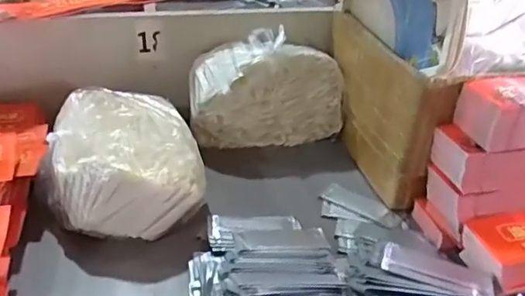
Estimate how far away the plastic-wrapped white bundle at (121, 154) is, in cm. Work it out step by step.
Endpoints: (37, 175), (205, 176)
True size ≈ 24.0 cm
Size in the image = √((205 - 37)² + (176 - 175)²) = 168 px
Focal length ≈ 510 px
Distance from the camera = focal length × true size / size in the image = 510 × 24.0 / 168 = 72.9 cm
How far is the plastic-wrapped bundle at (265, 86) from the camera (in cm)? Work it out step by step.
Endpoints: (189, 85), (343, 85)
True size ≈ 26.3 cm
Size in the image = 343 - 189 = 154 px
Distance from the camera = focal length × true size / size in the image = 510 × 26.3 / 154 = 87.1 cm
